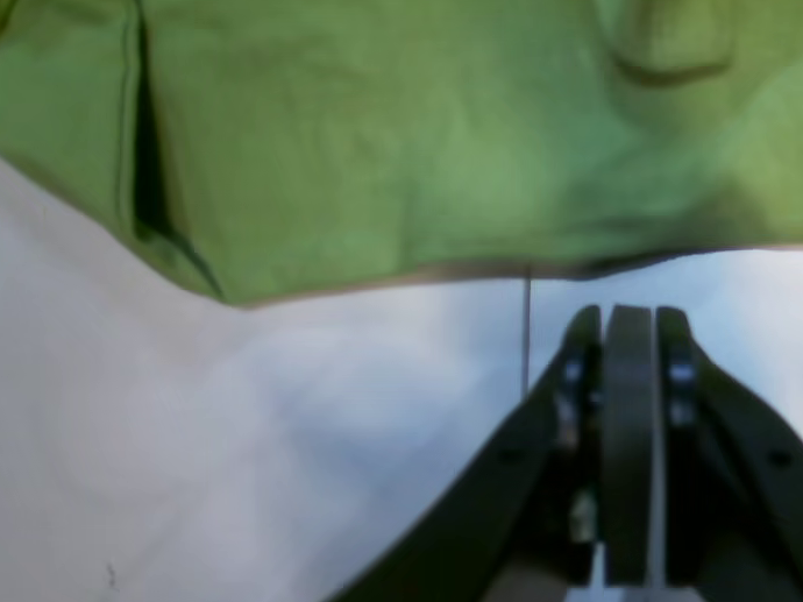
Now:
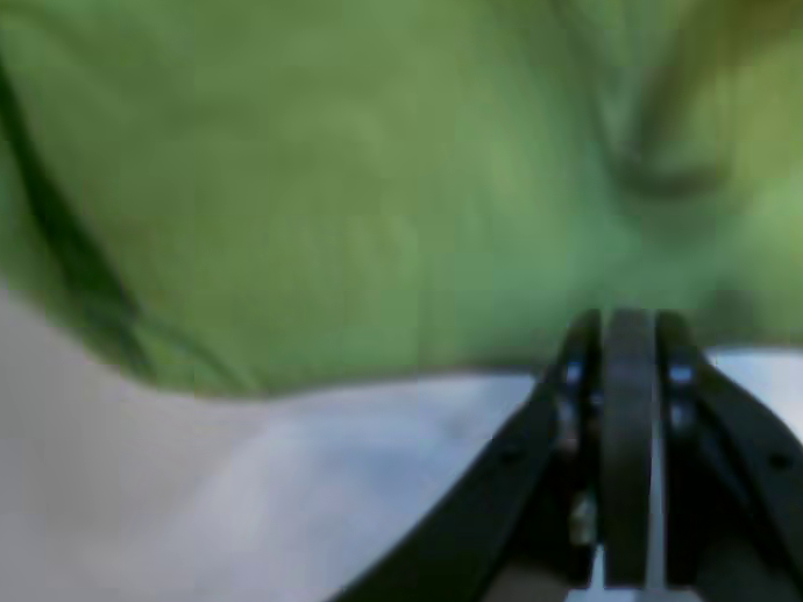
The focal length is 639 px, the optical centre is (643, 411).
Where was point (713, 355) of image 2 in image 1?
[716, 254]
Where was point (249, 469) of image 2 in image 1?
[223, 388]
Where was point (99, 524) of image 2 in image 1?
[65, 451]
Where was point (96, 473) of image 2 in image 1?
[60, 397]
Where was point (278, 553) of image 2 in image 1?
[256, 476]
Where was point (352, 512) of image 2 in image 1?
[332, 431]
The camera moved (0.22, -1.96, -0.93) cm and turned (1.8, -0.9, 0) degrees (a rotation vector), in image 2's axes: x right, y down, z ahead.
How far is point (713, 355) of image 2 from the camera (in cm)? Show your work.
Match in image 1: (716, 254)
Lens distortion: small
Without the rotation = (716, 254) rotated by (-1.8, 0.9, 0) degrees = (726, 275)
Parallax in y = 275 - 355 = -80 px
Pixels from centre = 275 - 411 = -136 px
Depth = (focal length × move down - pixels from centre × move ahead) / parallax = (639 × (-1.96) - (-136) × (-0.93)) / (-80) = (-1252.44 - 126.48) / (-80) = -1378.92 / (-80) = 17.2 cm
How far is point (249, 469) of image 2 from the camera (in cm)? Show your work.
Match in image 1: (223, 388)
Lens distortion: small
Without the rotation = (223, 388) rotated by (-1.8, 0.9, 0) degrees = (237, 408)
Parallax in y = 408 - 469 = -61 px
Pixels from centre = 408 - 411 = -3 px
Depth = (focal length × move down - pixels from centre × move ahead) / parallax = (639 × (-1.96) - (-3) × (-0.93)) / (-61) = (-1252.44 - 2.79) / (-61) = -1255.23 / (-61) = 20.6 cm
